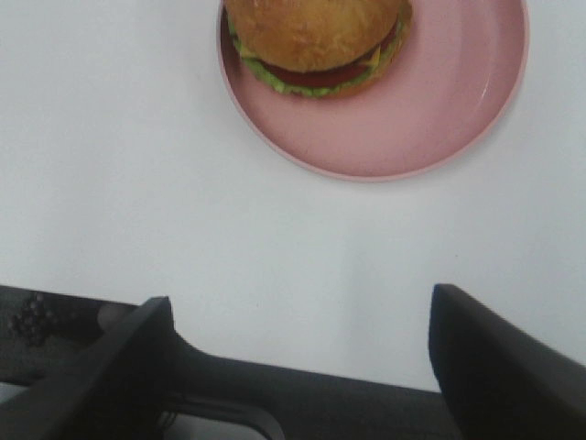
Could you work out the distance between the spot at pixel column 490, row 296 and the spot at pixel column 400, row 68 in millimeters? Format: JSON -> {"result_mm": 170}
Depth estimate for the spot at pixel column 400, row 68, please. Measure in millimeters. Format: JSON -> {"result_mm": 334}
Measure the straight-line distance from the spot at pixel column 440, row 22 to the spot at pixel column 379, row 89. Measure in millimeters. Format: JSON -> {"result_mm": 66}
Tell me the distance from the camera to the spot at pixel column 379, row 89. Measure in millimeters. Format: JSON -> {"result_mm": 333}
